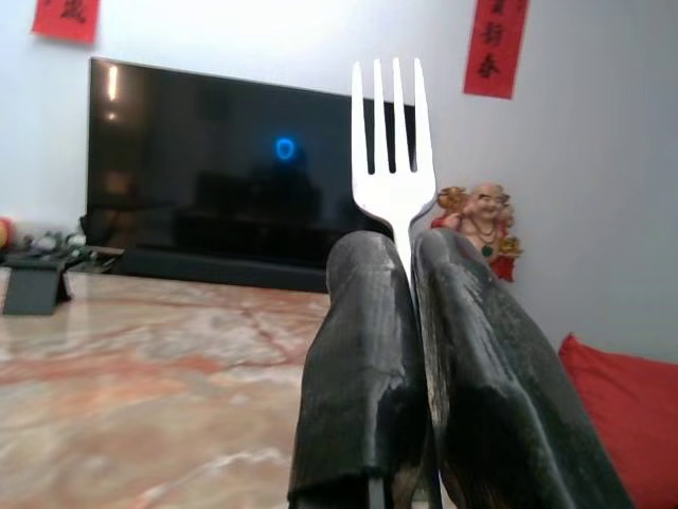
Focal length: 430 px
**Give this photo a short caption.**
Gripper holding a fork in a living room

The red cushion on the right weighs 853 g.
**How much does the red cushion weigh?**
853 g

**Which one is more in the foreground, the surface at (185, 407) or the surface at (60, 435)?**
the surface at (60, 435)

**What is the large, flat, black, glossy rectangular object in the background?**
A television

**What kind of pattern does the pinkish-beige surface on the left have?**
Marble-like veining

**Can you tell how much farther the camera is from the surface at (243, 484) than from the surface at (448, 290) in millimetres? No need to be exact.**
256 mm

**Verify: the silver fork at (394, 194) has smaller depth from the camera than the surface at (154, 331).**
yep

